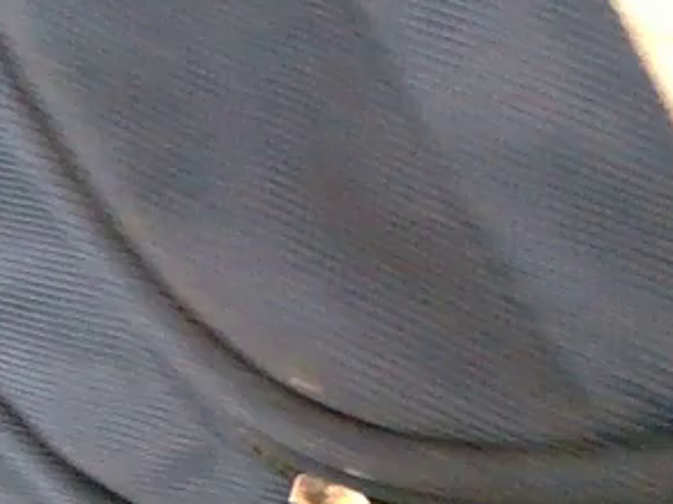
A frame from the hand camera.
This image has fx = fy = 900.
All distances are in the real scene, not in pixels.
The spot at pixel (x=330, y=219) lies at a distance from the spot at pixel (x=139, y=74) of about 2.4 centimeters.
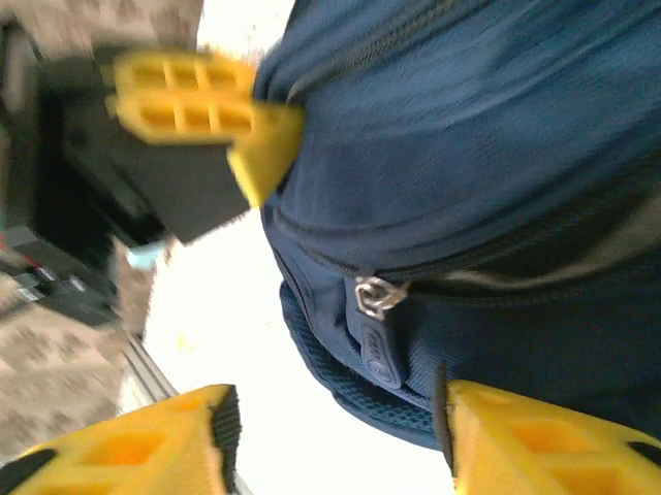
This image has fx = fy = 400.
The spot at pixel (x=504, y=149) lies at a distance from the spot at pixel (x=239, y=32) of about 53.0 centimeters.
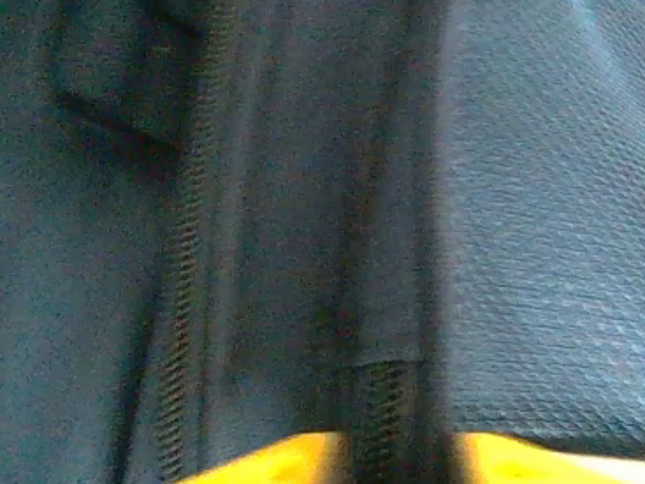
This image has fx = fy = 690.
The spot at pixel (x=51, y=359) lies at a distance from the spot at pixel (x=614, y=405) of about 10.4 centimeters.
